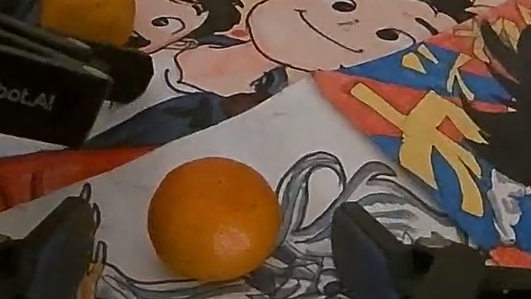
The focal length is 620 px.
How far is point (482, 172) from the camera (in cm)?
18.5
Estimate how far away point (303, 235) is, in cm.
16.4
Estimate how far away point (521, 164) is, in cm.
18.8
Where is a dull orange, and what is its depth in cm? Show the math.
Location: (212, 219)
Edges: (148, 219), (280, 219)
Span in the image = 280 - 148 = 132 px
Actual span ≈ 3.3 cm
Distance from the camera = focal length * actual span / span in the image = 620 * 3.3 / 132 = 15.5 cm
